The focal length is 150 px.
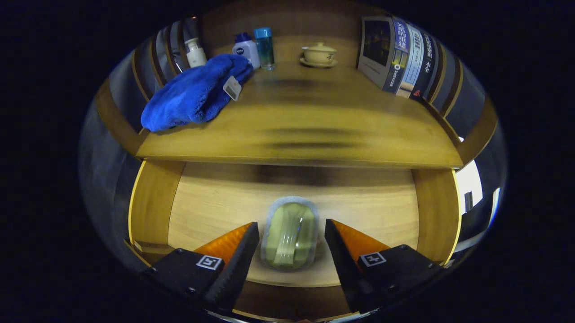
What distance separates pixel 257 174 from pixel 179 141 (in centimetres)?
15.0

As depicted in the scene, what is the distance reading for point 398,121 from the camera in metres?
0.157

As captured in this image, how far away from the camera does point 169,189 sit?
0.222 meters

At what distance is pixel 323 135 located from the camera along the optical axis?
0.144 m

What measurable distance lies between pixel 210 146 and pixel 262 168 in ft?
0.431

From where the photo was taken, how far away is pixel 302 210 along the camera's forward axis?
20.3 centimetres

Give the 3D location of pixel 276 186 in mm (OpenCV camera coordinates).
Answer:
(-27, 38, 247)

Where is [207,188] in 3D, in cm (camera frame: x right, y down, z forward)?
(-16.2, 4.6, 24.7)

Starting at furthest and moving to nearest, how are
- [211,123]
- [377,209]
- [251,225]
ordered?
[377,209]
[211,123]
[251,225]

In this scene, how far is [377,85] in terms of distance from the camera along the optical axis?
0.216m

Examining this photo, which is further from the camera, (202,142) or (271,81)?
(271,81)

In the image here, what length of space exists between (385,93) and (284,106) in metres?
0.204

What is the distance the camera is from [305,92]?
0.192 metres

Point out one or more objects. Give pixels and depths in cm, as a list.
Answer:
- countertop (314, 130): 14.8 cm
- drawer (215, 202): 23.3 cm

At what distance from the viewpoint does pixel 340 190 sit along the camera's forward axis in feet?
0.781

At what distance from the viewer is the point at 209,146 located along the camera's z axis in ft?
0.472
